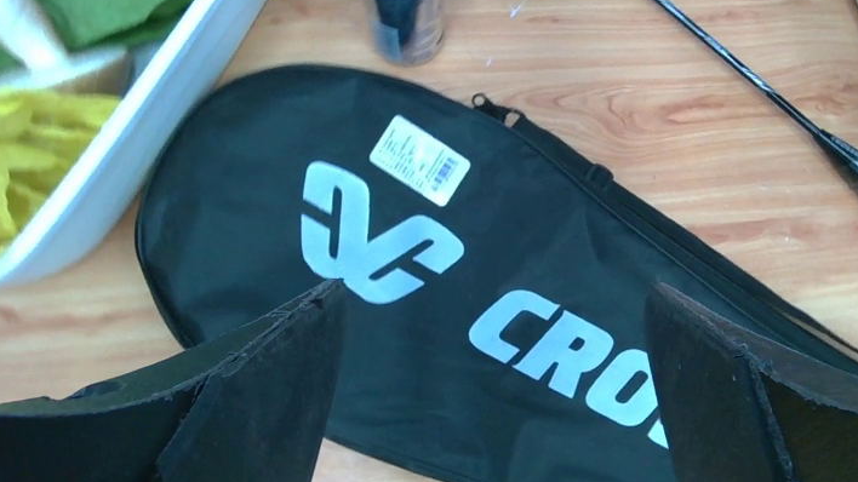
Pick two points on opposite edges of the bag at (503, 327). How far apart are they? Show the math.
True size ~ 23.5 cm
Edge pixels: (411, 470), (606, 169)
Size in pixels = sqrt((606 - 411)**2 + (470 - 169)**2) = 359 px
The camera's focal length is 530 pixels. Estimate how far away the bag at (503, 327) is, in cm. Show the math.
Depth = focal length * true size / size in pixels = 530 * 23.5 / 359 = 34.7 cm
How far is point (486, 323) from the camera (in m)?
0.338
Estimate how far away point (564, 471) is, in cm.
32.3
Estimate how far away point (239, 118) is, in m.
0.332
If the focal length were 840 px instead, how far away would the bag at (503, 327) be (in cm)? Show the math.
Depth = focal length * true size / size in pixels = 840 * 23.5 / 359 = 55.0 cm
